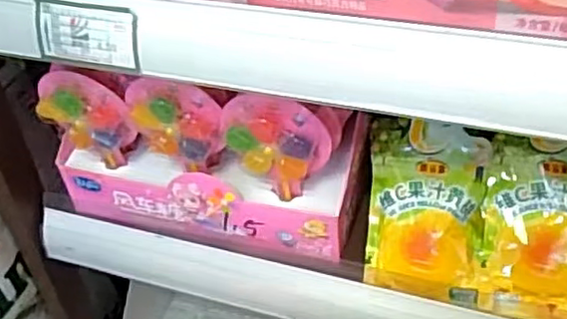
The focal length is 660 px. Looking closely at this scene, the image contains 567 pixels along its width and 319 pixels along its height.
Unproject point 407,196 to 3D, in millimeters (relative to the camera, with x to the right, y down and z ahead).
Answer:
(82, 24, 431)

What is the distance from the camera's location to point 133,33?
0.343m

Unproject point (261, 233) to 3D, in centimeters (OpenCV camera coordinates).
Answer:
(-1.5, 5.0, 45.5)

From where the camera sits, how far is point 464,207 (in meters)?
0.422

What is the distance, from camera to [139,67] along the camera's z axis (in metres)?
0.350

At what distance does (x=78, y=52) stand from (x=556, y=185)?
29.7cm

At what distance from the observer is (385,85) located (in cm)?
31.2

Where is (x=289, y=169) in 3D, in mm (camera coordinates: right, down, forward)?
(4, 6, 410)

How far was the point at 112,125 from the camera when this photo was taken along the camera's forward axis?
1.422 feet

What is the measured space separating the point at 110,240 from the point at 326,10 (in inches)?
11.52

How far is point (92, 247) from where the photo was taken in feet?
1.701

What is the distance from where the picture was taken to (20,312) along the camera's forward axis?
55.9 cm

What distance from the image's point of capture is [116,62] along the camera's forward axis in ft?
1.159

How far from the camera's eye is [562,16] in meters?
0.266

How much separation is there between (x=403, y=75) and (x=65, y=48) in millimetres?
188
